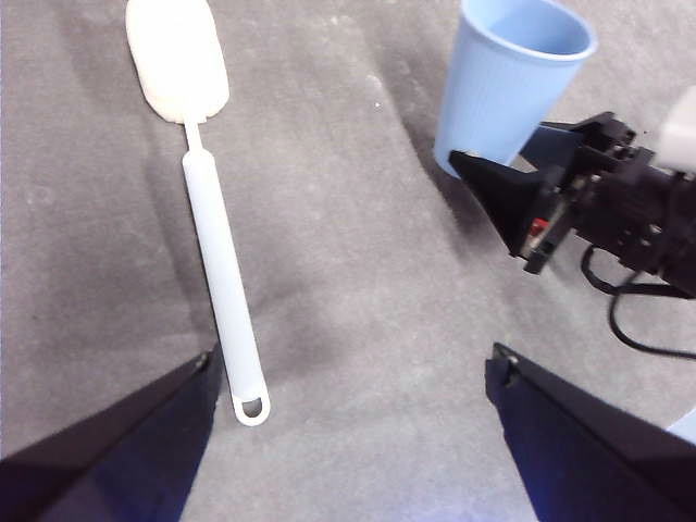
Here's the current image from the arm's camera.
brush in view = Yes.
